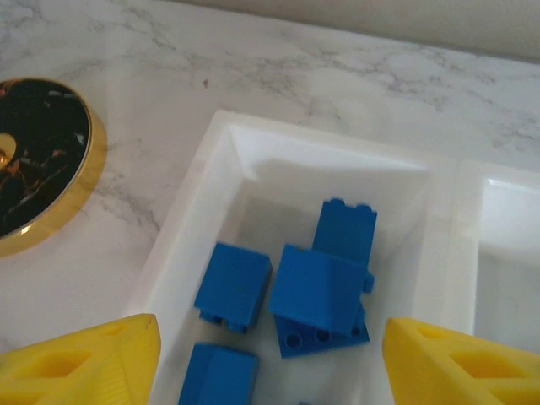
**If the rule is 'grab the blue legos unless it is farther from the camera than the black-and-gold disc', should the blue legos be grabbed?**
yes

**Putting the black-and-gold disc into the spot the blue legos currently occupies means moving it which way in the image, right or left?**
right

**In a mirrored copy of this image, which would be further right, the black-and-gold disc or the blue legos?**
the black-and-gold disc

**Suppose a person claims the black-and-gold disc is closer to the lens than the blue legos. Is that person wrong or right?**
wrong

